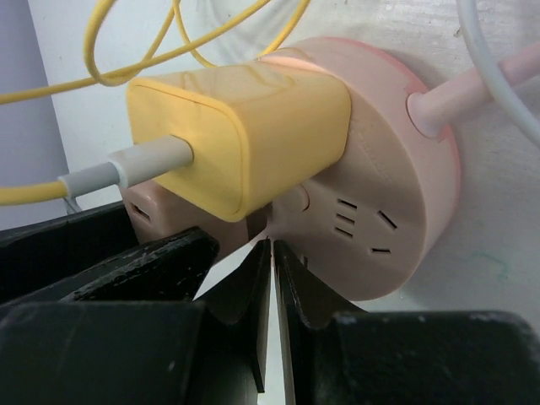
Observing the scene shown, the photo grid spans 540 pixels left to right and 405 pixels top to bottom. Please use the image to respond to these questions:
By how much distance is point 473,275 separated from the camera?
0.11 metres

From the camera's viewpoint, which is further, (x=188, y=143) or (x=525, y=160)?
(x=525, y=160)

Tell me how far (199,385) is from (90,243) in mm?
97

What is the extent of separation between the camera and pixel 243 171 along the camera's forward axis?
6.6cm

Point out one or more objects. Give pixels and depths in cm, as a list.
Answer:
- yellow plug (245, 143): 6.3 cm

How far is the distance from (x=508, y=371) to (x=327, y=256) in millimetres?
95

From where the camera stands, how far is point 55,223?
0.10 meters

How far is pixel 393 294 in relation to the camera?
0.456ft

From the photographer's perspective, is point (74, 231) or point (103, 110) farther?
point (103, 110)

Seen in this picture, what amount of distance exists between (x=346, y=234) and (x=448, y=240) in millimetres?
36

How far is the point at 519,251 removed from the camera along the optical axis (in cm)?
10.1

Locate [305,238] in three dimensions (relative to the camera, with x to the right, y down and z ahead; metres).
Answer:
(0.011, 0.012, 0.130)

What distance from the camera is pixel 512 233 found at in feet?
0.33

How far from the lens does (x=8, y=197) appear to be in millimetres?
61

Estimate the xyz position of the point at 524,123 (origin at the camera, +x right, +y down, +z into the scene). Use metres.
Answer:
(0.066, -0.022, 0.088)

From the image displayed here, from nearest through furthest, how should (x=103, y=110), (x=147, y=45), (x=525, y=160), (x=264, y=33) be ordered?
(x=525, y=160) → (x=264, y=33) → (x=147, y=45) → (x=103, y=110)

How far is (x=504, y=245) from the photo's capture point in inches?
4.06

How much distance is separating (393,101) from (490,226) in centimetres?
5.3
